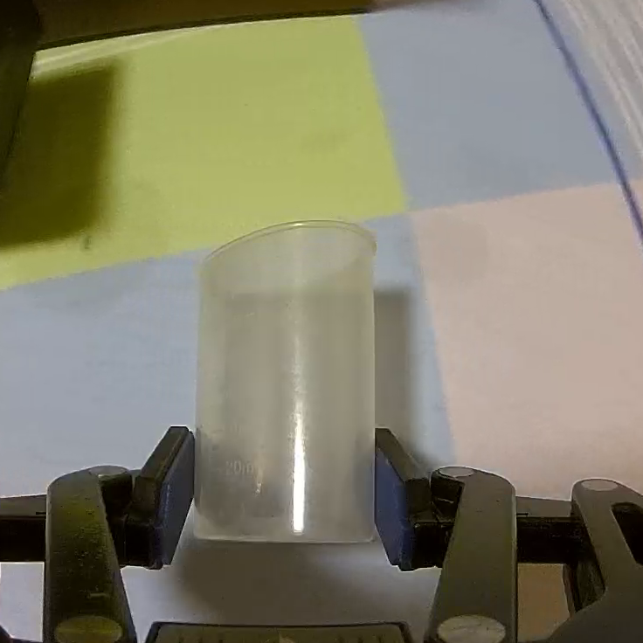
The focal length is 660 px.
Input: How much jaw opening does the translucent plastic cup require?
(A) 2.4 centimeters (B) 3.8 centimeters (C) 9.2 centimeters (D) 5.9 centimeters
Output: (B) 3.8 centimeters
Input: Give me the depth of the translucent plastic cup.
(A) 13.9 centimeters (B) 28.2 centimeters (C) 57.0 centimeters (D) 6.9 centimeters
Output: (A) 13.9 centimeters
